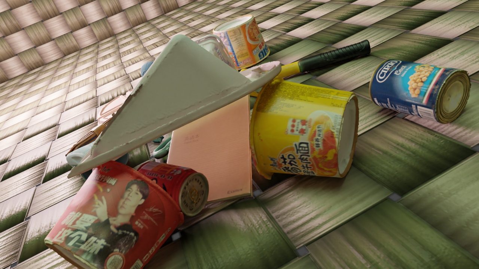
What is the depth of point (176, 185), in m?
0.451
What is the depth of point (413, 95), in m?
0.460
